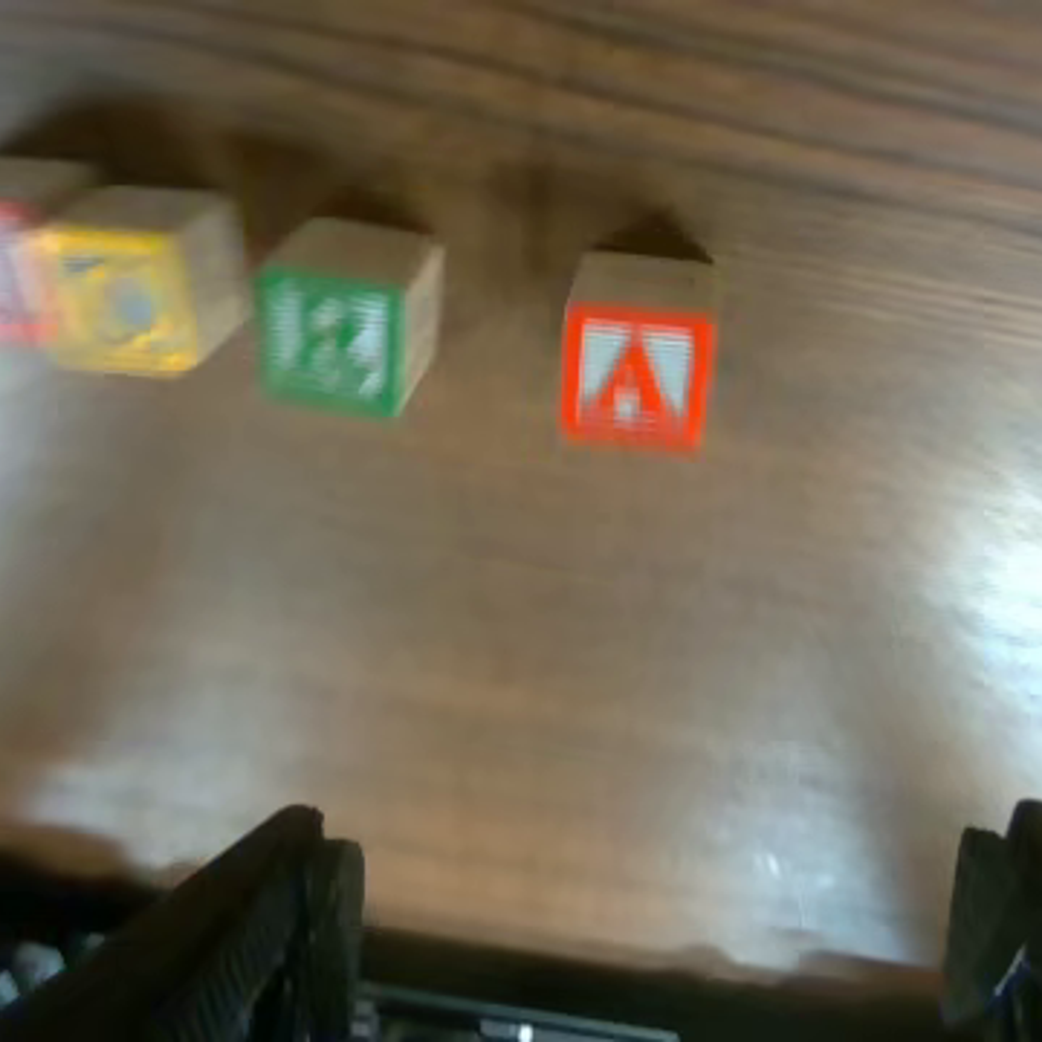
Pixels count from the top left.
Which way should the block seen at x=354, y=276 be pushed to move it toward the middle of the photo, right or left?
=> Right.
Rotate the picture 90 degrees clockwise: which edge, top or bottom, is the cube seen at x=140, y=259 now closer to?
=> Top.
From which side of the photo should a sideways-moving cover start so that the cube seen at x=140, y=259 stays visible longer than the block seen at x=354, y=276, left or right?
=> Right.
